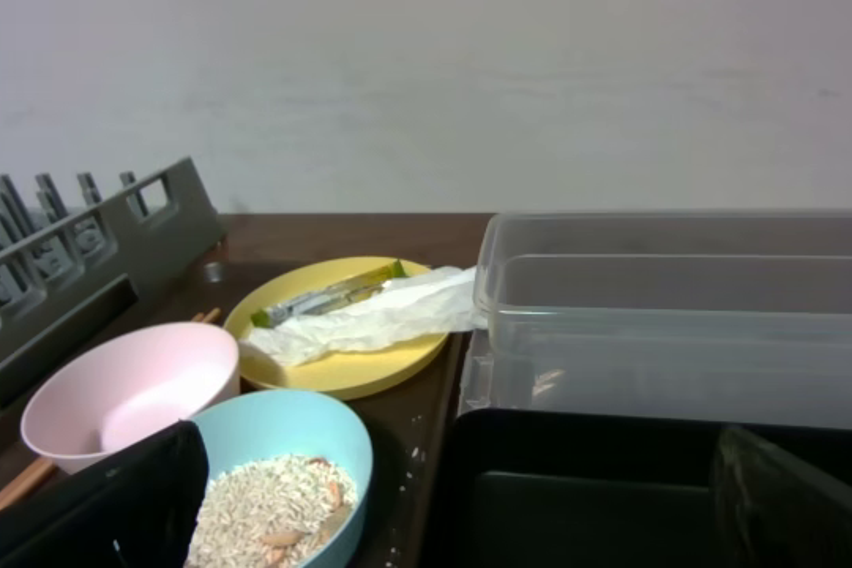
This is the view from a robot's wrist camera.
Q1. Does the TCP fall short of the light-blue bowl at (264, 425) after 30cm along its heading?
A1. No

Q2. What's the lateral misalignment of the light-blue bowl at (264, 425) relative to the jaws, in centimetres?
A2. Left: 10.8cm

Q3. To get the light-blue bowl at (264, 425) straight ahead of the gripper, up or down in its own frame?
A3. Down

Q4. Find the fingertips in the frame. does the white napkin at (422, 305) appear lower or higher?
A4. Higher

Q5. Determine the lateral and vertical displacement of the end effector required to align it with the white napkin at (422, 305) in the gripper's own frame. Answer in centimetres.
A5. Left: 2.4cm / down: 10.6cm

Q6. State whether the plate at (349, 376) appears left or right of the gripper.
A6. Left

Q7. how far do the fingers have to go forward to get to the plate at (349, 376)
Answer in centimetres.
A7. 23.7cm

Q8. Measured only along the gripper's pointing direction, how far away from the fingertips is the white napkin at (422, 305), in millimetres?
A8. 274mm

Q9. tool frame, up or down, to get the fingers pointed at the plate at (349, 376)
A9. Down

